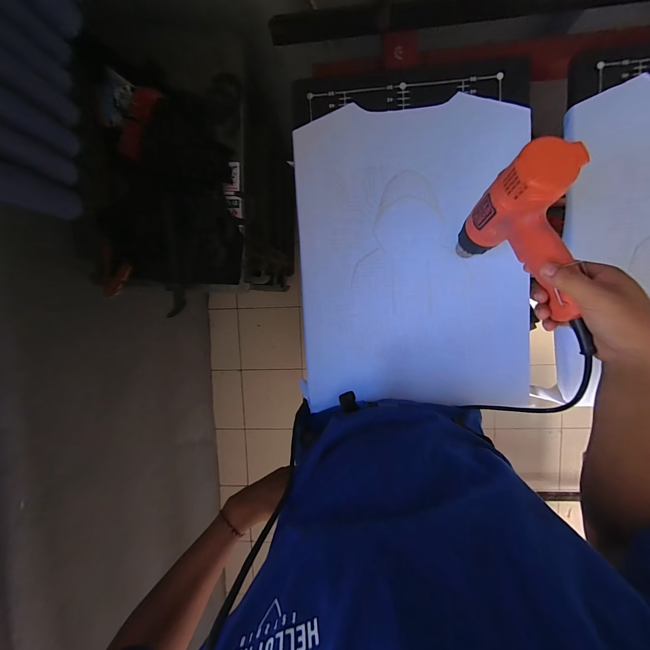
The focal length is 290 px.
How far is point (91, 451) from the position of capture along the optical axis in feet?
2.468

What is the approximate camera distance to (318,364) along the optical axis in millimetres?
556

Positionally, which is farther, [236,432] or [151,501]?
[236,432]

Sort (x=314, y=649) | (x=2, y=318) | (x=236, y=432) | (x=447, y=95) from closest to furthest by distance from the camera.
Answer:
(x=314, y=649) → (x=2, y=318) → (x=447, y=95) → (x=236, y=432)

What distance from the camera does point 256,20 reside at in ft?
1.925

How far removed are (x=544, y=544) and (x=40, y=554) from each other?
879 mm

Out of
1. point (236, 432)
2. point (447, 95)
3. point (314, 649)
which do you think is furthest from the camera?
point (236, 432)

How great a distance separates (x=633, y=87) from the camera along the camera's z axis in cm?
47.1

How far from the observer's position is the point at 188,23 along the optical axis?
542 millimetres

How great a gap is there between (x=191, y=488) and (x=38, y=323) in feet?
3.427

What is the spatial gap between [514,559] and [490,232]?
0.349 m

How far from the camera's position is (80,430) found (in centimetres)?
70.3

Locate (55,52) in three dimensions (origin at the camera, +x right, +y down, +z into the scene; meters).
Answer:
(-0.253, -0.256, 0.272)

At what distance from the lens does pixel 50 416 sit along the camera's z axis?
604mm

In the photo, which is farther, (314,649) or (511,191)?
(511,191)

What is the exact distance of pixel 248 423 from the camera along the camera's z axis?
5.153ft

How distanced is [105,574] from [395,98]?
4.558 feet

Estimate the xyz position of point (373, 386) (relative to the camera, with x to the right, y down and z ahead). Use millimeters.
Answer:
(93, 118, 552)

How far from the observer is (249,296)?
1454 millimetres

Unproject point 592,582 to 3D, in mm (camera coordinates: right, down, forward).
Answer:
(180, 173, 195)

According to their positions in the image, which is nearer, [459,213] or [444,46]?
[459,213]

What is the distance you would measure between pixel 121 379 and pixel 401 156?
92.9 cm

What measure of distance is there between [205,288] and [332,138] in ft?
3.485
